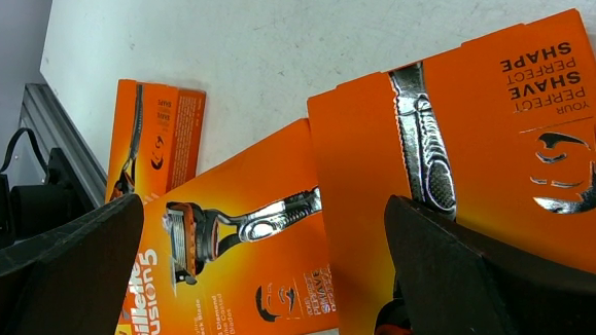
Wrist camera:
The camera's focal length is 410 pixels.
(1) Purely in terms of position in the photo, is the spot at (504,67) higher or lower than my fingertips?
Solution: The spot at (504,67) is higher in the photo.
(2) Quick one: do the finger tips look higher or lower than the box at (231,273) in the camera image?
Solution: In the camera image, the finger tips appear higher than the box at (231,273).
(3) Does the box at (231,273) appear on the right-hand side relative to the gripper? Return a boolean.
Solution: false
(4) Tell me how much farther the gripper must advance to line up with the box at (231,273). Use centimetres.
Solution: Around 1cm to go.
